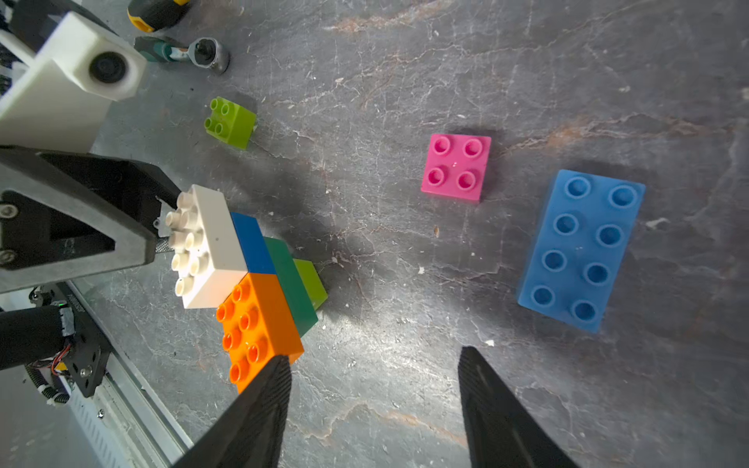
If the photo were cut vertically halfway between the pink brick near <457, 168> and the heart, would the pink brick near <457, 168> be on the left or right piece?
Answer:
Right.
Placing cropped thumbnails of the pink brick near <457, 168> and the heart side by side in their original left-to-right order, which would be at the left end, the pink brick near <457, 168> or the heart?
Answer:
The heart.
Suppose a haze effect is added that grows stronger toward the top of the picture; which of the heart or the pink brick near <457, 168> looks hazier?
Answer:
The pink brick.
